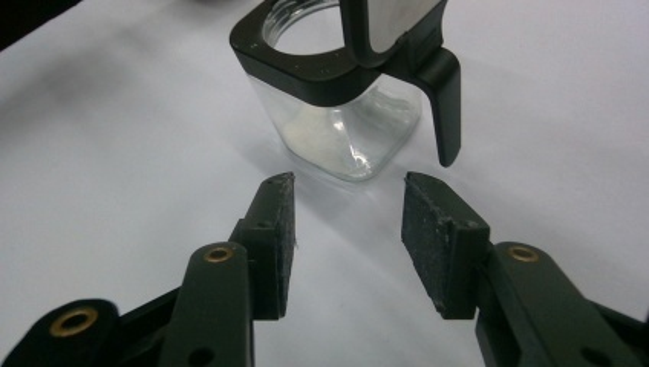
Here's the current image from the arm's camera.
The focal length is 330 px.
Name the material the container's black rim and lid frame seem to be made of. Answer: Black plastic
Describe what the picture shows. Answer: A black two-fingered gripper is in front of a clear container with a black rim and a raised flip lid, standing on a white surface.
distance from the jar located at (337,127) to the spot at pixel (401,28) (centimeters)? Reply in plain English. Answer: A straight line from the jar located at (337,127) to the spot at pixel (401,28) would be 11.5 cm long.
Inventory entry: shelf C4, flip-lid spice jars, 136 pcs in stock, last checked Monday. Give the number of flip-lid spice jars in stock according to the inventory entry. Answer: 136 pcs
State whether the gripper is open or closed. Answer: The gripper is open.
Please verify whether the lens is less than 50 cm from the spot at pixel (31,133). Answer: yes
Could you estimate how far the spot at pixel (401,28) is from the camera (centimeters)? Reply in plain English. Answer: The scene depth at the spot at pixel (401,28) is 10.4 cm.
